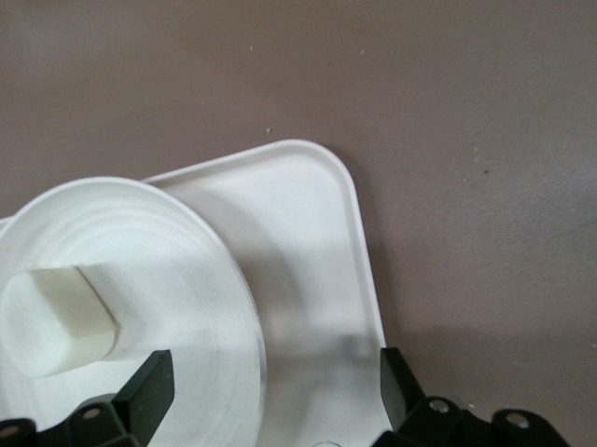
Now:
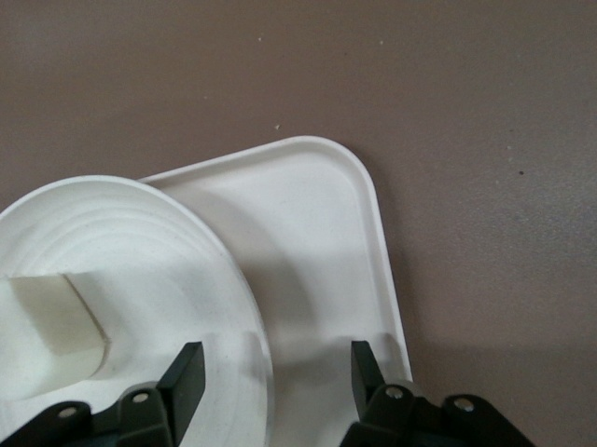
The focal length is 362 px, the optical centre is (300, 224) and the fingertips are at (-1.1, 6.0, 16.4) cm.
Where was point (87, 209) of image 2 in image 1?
[96, 207]
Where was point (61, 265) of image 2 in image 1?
[73, 258]
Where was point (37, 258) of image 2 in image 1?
[52, 252]
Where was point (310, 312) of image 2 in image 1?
[299, 298]
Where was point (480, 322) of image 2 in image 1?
[449, 305]
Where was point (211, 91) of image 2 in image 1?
[207, 97]
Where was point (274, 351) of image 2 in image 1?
[267, 333]
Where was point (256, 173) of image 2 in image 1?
[249, 173]
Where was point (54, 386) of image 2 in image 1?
[72, 366]
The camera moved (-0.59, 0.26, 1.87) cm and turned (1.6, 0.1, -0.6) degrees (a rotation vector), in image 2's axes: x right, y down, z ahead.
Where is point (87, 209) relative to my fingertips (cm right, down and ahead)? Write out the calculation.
Same point in image 1: (96, 207)
Lens distortion: small
Without the rotation = (96, 207) rotated by (-1.6, -0.1, 0.6) degrees = (96, 215)
Shift in x = 96 - 87 = 9 px, too small to triangulate
Depth ~ 19.1 cm
Right of the camera ~ -11.4 cm
Down from the camera ~ -0.8 cm
Offset = (right, down, depth) - fingertips = (-11.4, -0.8, 19.1) - (-1.1, 6.0, 16.4) = (-10.3, -6.8, 2.7) cm
Between the fingers? no
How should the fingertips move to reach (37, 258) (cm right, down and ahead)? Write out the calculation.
Same point in image 1: (52, 252)
Lens distortion: small
Without the rotation = (52, 252) rotated by (-1.6, -0.1, 0.6) degrees = (50, 260)
Shift in x = 50 - 37 = 13 px
Pixels from centre = 50 - 300 = -250 px
Depth = (focal length * move right - pixels from centre * move ahead) / shift = (362 * (-0.59) - (-250) * 1.87) / 13 = (-213.58 - (-467.5)) / 13 = 253.92 / 13 = 19.5 cm
Right of the camera ~ -14.4 cm
Down from the camera ~ 1.8 cm
Offset = (right, down, depth) - fingertips = (-14.4, 1.8, 19.5) - (-1.1, 6.0, 16.4) = (-13.3, -4.2, 3.1) cm
Between the fingers? no
